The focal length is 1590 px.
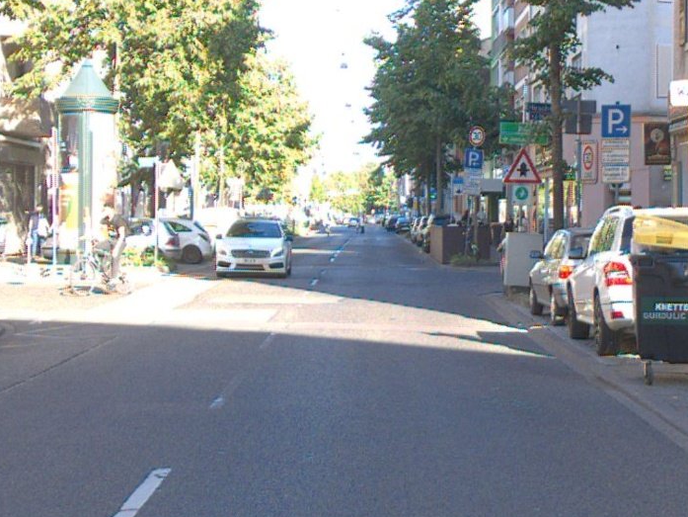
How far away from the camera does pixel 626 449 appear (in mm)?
11132

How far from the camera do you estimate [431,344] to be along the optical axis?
67.3 feet

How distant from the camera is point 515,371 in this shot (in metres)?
17.0

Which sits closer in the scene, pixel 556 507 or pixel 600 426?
pixel 556 507

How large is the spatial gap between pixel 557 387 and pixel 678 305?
139 cm

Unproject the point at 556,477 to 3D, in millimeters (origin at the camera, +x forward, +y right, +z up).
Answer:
(9723, 1294, -1272)

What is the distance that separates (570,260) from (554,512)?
49.5 feet

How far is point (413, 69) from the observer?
7943cm

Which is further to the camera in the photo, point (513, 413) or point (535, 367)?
point (535, 367)

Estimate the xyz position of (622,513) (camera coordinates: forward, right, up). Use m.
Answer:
(8.65, 1.51, -1.32)

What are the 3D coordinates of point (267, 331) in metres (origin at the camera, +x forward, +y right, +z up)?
(21.85, -1.05, -0.95)

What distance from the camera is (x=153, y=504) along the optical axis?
8.81 meters

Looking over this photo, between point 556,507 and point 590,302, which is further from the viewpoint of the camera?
point 590,302

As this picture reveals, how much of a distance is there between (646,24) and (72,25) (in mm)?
17574

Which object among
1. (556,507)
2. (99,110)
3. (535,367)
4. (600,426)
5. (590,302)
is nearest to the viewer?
(556,507)

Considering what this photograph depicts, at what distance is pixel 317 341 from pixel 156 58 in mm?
25443

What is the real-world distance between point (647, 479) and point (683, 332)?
18.7 feet

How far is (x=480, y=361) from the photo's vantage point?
18058mm

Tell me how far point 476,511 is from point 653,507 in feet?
3.33

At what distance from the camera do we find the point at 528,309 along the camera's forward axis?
89.8ft

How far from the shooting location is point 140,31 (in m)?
45.0

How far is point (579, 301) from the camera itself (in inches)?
829

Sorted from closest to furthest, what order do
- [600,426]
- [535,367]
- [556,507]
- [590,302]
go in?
[556,507] < [600,426] < [535,367] < [590,302]
